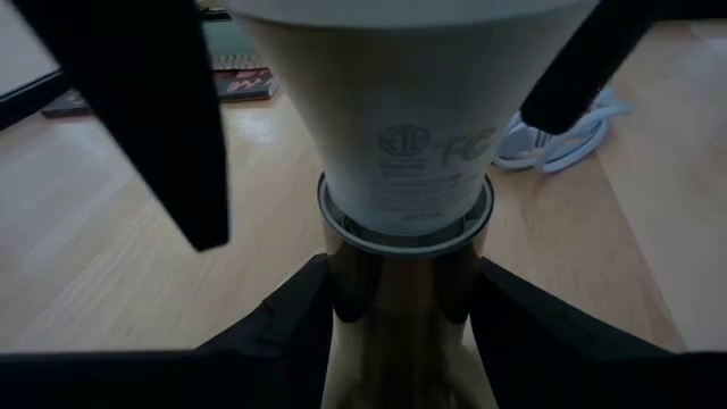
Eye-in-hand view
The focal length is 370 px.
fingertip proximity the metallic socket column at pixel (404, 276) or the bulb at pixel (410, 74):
metallic socket column
